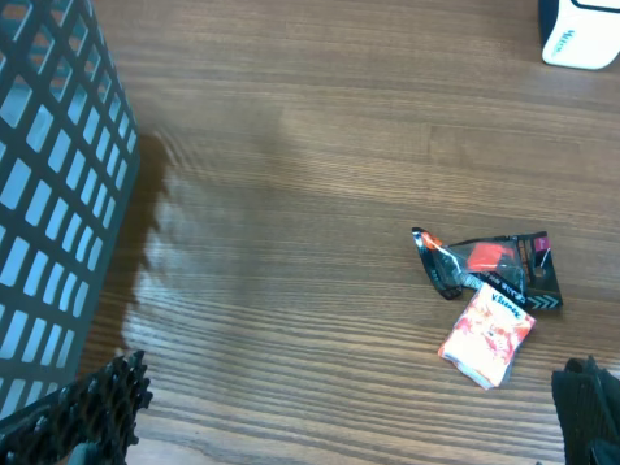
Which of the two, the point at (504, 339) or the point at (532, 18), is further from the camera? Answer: The point at (532, 18)
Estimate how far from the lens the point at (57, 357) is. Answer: Around 309 millimeters
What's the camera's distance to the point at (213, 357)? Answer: Around 364 millimeters
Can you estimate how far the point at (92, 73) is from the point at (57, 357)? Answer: Around 200 millimeters
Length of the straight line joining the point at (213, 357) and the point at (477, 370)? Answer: Around 218 millimeters
